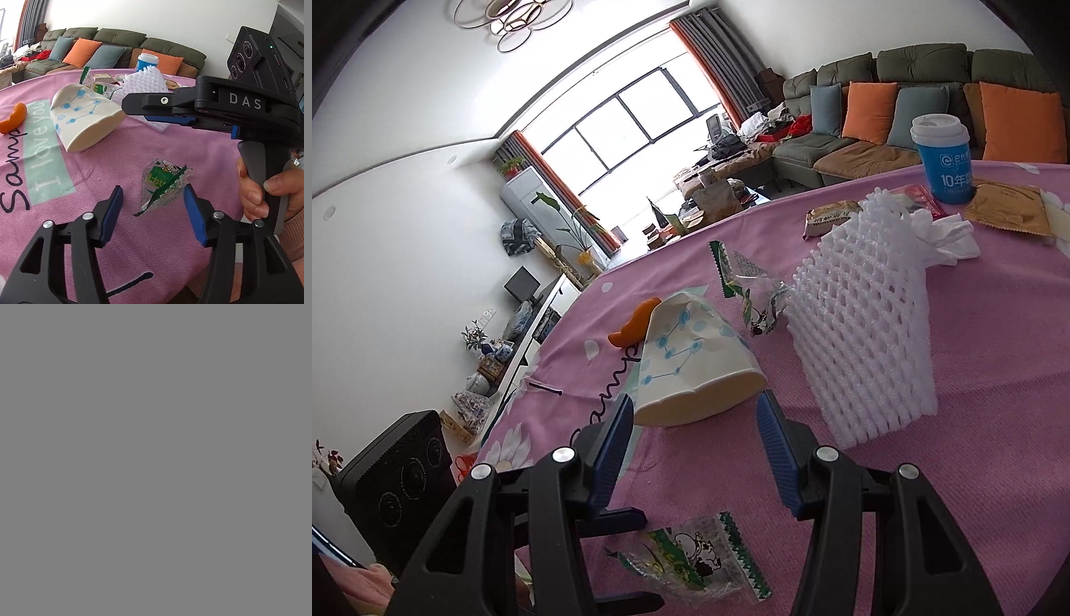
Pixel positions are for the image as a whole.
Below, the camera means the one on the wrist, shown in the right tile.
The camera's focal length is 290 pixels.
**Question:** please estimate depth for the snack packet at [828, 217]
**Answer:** 22 cm.

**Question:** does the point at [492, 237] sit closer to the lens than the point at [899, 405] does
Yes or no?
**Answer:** No.

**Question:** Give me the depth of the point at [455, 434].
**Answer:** 124 cm.

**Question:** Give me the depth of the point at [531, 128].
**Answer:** 268 cm.

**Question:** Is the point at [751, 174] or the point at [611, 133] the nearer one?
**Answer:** The point at [751, 174].

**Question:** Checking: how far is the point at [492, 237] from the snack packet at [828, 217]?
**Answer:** 313 cm.

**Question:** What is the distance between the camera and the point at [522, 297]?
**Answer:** 235 cm.

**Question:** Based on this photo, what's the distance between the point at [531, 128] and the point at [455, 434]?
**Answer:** 363 cm.

